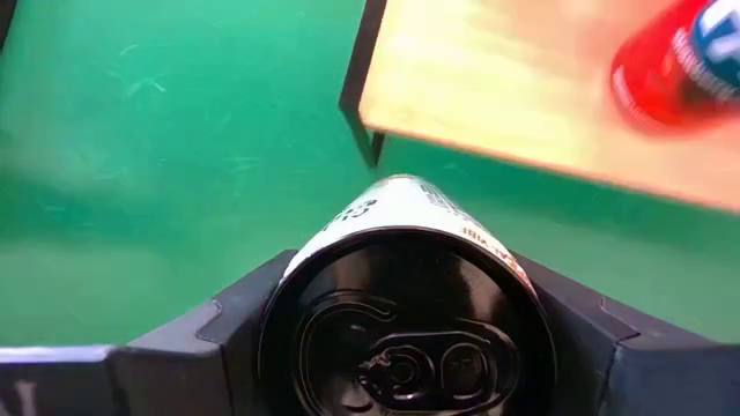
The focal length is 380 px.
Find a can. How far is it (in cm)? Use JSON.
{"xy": [407, 331], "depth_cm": 7.0}
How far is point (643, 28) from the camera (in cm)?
19.0
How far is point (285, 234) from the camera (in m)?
0.38
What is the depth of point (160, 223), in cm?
39.4
